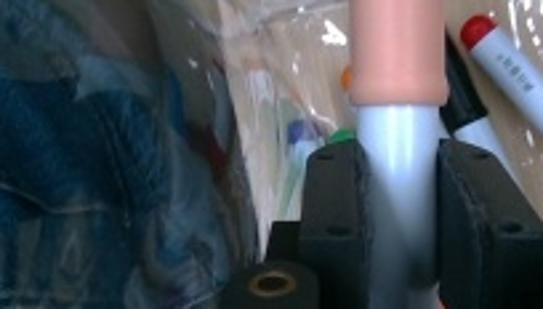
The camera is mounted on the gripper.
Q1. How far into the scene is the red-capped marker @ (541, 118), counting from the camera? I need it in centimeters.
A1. 20.9

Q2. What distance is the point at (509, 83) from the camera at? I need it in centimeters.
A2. 21.2

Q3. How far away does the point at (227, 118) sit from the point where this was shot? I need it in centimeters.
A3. 25.4

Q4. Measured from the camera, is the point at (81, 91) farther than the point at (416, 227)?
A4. Yep.

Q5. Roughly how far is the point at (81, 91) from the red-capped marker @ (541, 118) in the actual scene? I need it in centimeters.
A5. 21.1

